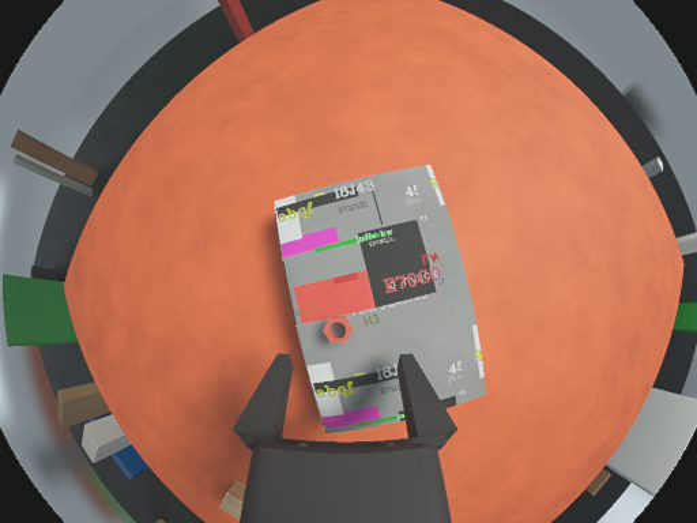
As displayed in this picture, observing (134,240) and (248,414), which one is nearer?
(248,414)

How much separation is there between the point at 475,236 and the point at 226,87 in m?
0.335

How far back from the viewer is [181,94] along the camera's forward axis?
237mm

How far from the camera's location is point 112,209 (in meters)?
0.221

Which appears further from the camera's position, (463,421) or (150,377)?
(150,377)

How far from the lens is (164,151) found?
221 millimetres

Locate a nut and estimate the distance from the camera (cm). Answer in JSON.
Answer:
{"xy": [334, 338], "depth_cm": 14.4}

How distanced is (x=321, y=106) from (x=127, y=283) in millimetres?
301

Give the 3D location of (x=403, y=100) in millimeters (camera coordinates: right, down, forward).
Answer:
(55, -162, 199)

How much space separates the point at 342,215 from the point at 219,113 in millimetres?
214

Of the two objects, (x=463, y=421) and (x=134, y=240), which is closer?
(x=463, y=421)

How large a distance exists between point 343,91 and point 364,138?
0.069m

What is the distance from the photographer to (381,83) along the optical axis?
0.204 m

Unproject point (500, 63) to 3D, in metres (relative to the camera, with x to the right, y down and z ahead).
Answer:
(0.207, -0.270, 0.200)

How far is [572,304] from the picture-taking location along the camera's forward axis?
15.8 centimetres

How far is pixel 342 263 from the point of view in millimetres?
158

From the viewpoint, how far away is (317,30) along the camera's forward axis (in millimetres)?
230

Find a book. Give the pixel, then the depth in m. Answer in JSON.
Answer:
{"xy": [384, 293], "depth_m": 0.153}

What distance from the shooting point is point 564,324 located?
157 mm
